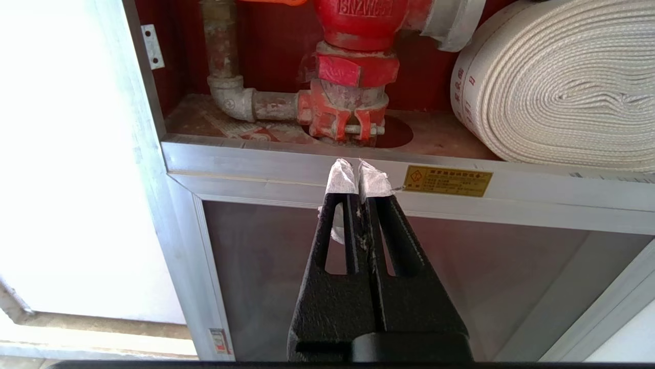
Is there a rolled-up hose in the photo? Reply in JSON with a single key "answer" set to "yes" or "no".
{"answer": "yes"}
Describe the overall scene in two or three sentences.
A black two-fingered gripper with pale wrapped tips points toward an open cabinet with a silver metal frame and a red interior. Inside are a red valve, some worn pipes and a rolled white hose. A small yellow label is stuck on the frame.
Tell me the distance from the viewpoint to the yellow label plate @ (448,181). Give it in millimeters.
372
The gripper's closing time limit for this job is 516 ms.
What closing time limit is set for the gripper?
The gripper's closing time limit is 516 ms.
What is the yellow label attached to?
The yellow label is on the silver metal frame of the cabinet.
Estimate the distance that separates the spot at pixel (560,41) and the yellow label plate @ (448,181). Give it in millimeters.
172
